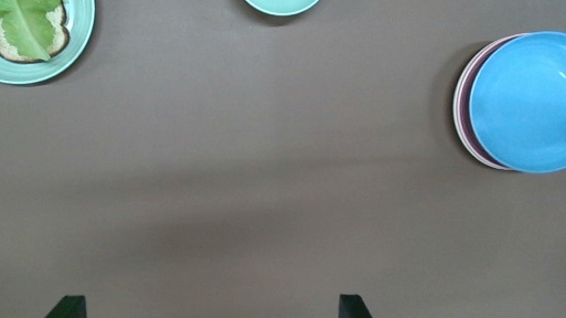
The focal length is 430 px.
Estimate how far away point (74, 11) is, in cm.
55.8
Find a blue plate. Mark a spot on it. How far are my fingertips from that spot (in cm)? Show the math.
Where the fingertips would meet: pixel (213, 304), depth ≈ 16.4 cm
Blue plate: pixel (530, 94), depth ≈ 62.6 cm
Forward = object depth − fingertip depth = 62.6 − 16.4 = 46.2 cm
Right of the fingertips ≈ 43.8 cm
Down from the fingertips ≈ -13.4 cm
Distance = √(forward² + right² + down²) = √(46.2² + 43.8² + (-13.4)²) = 65.1 cm
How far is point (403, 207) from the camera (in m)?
0.646
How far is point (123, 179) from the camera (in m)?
0.600
